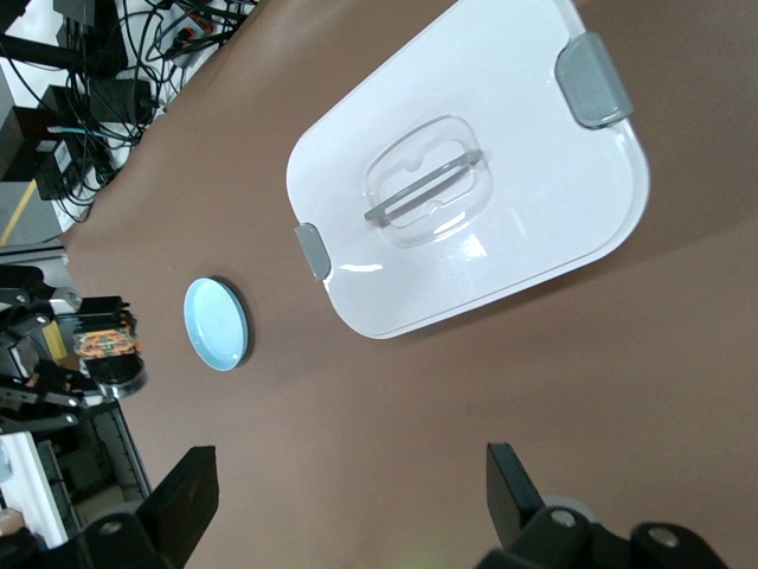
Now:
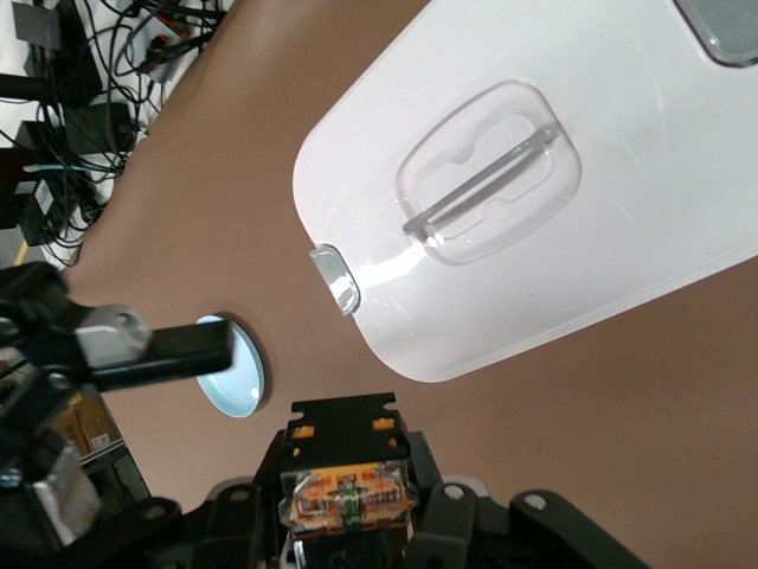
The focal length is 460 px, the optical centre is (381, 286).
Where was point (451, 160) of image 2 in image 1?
[406, 168]
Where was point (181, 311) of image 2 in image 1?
[180, 272]
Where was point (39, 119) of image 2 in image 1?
[68, 85]
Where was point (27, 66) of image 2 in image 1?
[60, 36]
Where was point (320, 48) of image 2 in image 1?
[323, 59]
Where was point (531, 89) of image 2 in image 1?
[464, 124]
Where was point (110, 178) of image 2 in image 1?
[127, 146]
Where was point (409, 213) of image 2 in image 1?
[372, 205]
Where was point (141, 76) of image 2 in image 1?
[166, 61]
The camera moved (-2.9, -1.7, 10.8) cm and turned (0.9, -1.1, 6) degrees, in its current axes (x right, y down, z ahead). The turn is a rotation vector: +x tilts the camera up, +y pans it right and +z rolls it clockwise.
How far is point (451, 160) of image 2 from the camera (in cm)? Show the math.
Match in image 1: (406, 168)
Lens distortion: small
Corrected for the turn = (406, 168) rotated by (-0.9, 1.1, -6) degrees = (403, 173)
Parallax in x = 403 - 451 = -48 px
Pixels from centre = 403 - 381 = 22 px
Depth = (focal length * move right - pixels from centre * move ahead) / parallax = (460 * (-2.9) - 22 * 10.8) / (-48) = (-1334 - 237.6) / (-48) = -1571.6 / (-48) = 32.7 cm
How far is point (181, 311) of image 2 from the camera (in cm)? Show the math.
Match in image 1: (180, 272)
Lens distortion: small
Corrected for the turn = (180, 272) rotated by (-0.9, 1.1, -6) degrees = (190, 300)
Parallax in y = 300 - 311 = -11 px
Pixels from centre = 300 - 286 = 14 px
Depth = (focal length * move down - pixels from centre * move ahead) / parallax = (460 * (-1.7) - 14 * 10.8) / (-11) = (-782 - 151.2) / (-11) = -933.2 / (-11) = 84.8 cm
